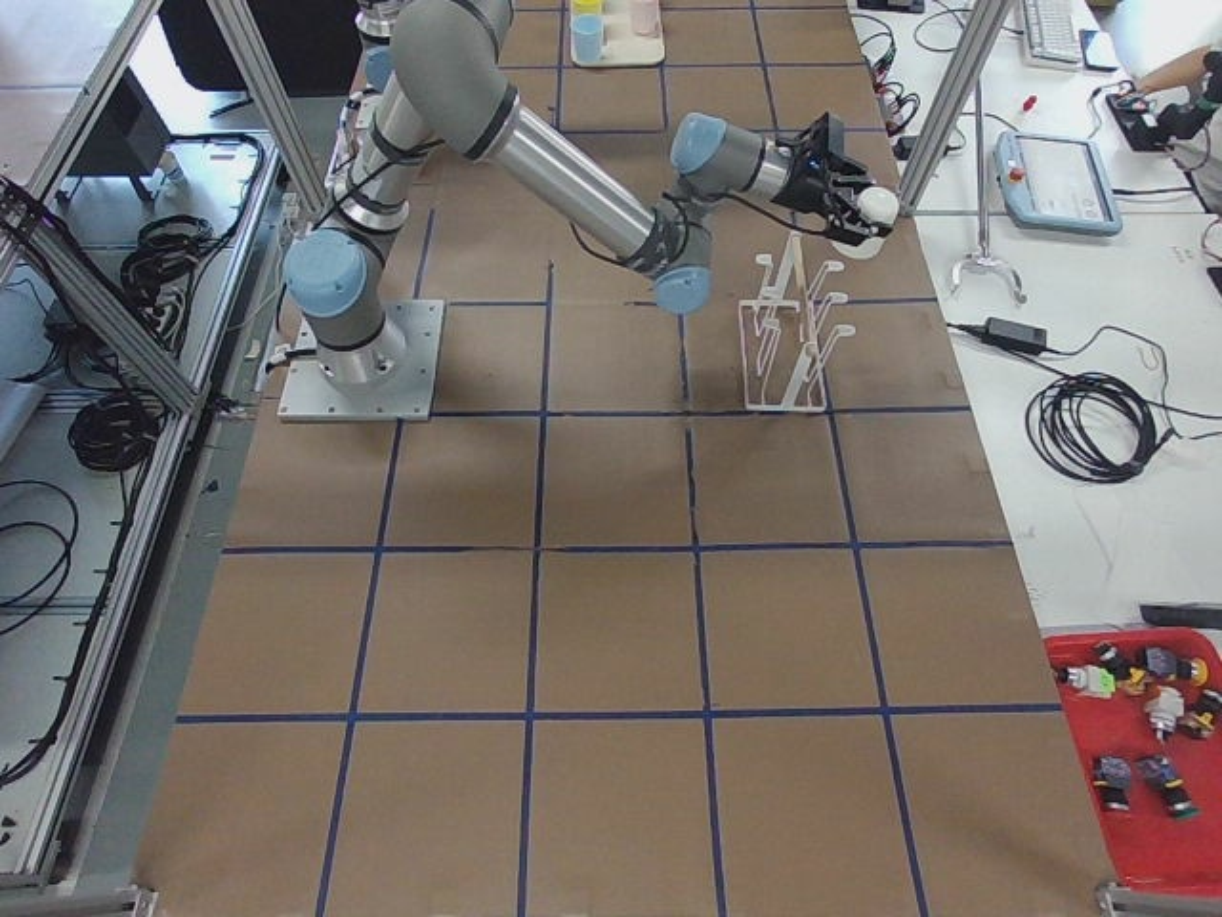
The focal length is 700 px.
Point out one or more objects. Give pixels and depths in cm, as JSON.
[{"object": "red parts tray", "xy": [1142, 703], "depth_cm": 100.0}, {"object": "blue teach pendant tablet", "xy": [1058, 184], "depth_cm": 152.0}, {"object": "white keyboard", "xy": [1053, 41], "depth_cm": 176.1}, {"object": "coiled black cable", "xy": [1091, 426], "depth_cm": 123.6}, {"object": "aluminium frame post", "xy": [976, 41], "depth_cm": 110.6}]
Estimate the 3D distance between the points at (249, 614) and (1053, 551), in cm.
123.7
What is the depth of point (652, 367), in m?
1.225
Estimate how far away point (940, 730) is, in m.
0.929
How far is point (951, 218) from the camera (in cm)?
150.4
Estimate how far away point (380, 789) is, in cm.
90.4
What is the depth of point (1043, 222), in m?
1.465
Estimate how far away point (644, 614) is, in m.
1.009
